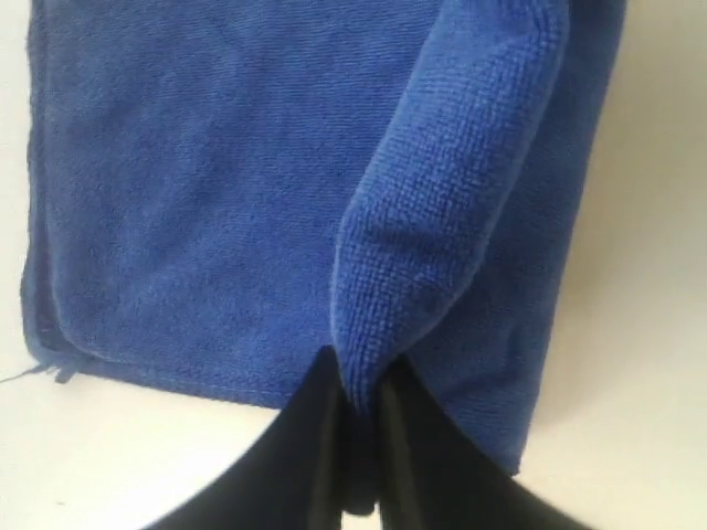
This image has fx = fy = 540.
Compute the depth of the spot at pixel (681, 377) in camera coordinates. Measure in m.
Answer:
Approximately 0.162 m.
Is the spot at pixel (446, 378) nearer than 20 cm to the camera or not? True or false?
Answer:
True.
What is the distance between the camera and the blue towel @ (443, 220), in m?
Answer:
Approximately 0.108 m.
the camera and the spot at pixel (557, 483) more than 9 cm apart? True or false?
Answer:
True.
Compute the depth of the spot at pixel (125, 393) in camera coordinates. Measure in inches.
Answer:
Approximately 9.3 in.
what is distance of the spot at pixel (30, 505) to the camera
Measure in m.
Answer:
Approximately 0.267 m.
